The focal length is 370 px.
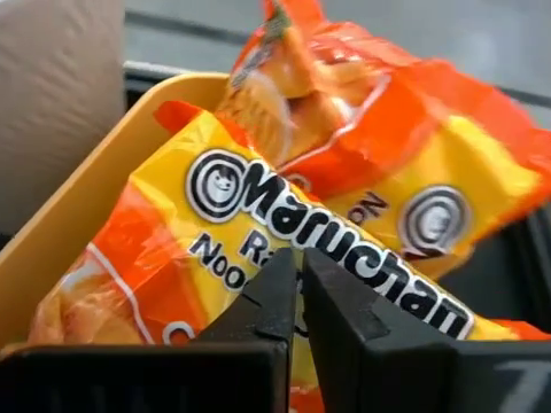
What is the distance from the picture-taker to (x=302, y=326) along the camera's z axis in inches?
4.16

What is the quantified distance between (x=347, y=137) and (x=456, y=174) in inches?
1.42

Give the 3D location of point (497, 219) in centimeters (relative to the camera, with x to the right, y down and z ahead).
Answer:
(6.9, 0.4, 11.7)

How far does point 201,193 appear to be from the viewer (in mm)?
114

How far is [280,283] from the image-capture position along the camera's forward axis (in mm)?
81

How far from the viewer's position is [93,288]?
0.107 meters

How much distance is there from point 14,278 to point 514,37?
1.949 m

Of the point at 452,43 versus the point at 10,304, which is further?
the point at 452,43

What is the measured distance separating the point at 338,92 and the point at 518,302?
18.7 centimetres

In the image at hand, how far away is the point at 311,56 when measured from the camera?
0.423 ft

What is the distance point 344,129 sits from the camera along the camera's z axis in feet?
0.398

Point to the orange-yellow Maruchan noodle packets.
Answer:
[365, 230]

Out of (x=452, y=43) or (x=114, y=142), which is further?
(x=452, y=43)

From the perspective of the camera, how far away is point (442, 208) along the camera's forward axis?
12.0 cm

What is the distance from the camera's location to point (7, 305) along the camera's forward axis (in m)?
0.117

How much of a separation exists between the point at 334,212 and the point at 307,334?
0.036m

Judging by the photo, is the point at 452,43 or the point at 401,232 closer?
the point at 401,232

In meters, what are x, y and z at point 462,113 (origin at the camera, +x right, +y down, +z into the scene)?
(0.061, -0.031, 0.122)
